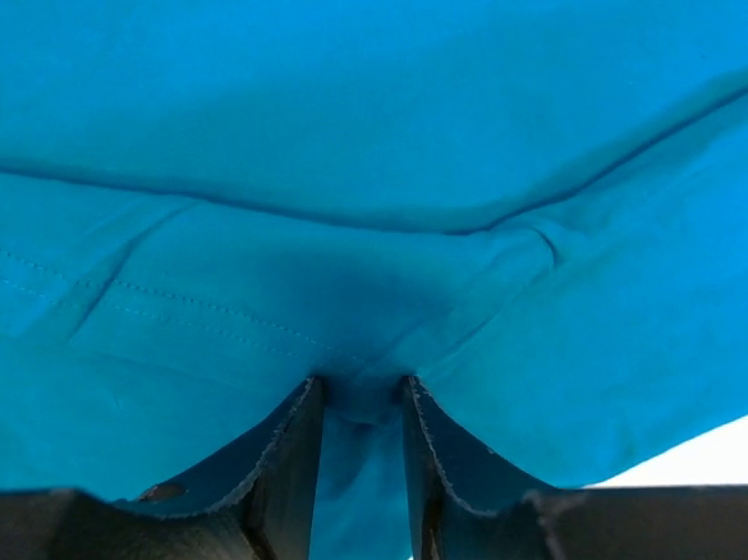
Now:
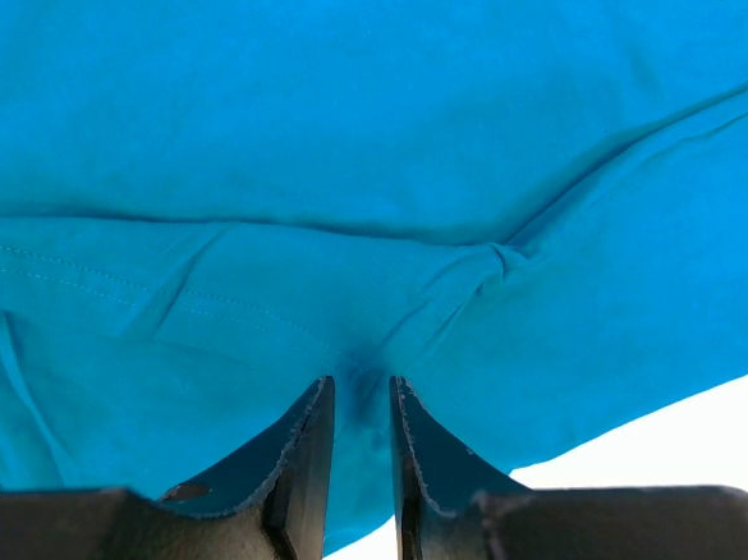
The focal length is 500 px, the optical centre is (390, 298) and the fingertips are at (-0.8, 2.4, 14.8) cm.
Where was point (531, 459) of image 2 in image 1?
[580, 479]
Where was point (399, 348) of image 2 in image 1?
[412, 350]
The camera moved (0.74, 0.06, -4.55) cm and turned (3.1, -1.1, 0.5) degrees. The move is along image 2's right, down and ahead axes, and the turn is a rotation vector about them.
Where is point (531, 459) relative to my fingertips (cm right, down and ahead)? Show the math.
In image 1: (580, 479)
Lens distortion: small
Without the rotation = (580, 479) rotated by (-3.1, 1.1, -0.5) degrees = (597, 510)
Parallax in x = 597 − 531 = 66 px
Pixels from centre = 597 − 390 = 207 px
Depth = (focal length × move right − pixels from centre × move ahead) / parallax = (500 × 0.74 − 207 × (-4.55)) / 66 = (370 − (-941.85)) / 66 = 1311.85 / 66 = 19.9 cm
Right of the camera = (x − centre x) × depth / focal length = (531 − 390) × 19.9 / 500 = 5.6 cm
Down from the camera = (y − centre y) × depth / focal length = (459 − 298) × 19.9 / 500 = 6.4 cm
From the fingertips = (right, down, depth) − fingertips = (5.6, 6.4, 19.9) − (-0.8, 2.4, 14.8) = (6.4, 4.0, 5.1) cm
Between the fingers? no
